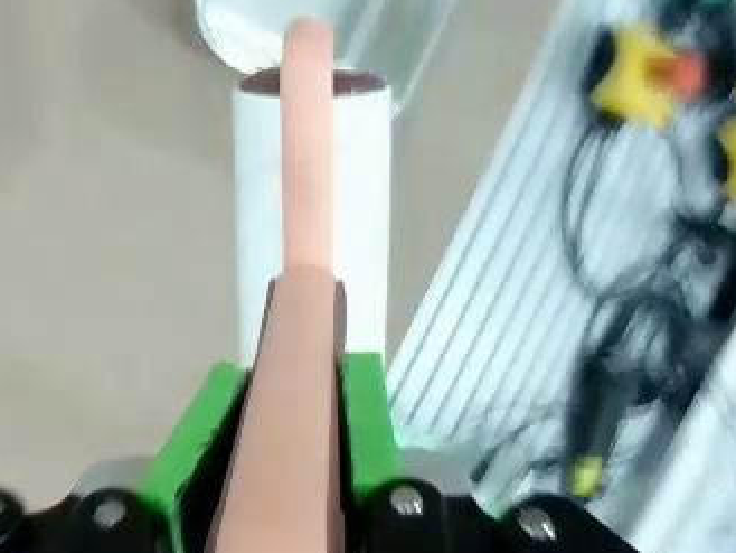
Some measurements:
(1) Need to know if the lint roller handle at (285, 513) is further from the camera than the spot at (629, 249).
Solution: No
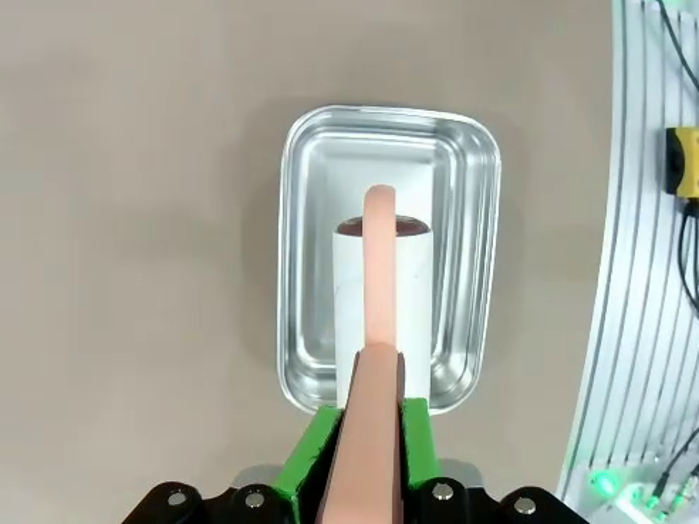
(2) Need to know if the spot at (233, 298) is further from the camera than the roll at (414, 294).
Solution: Yes
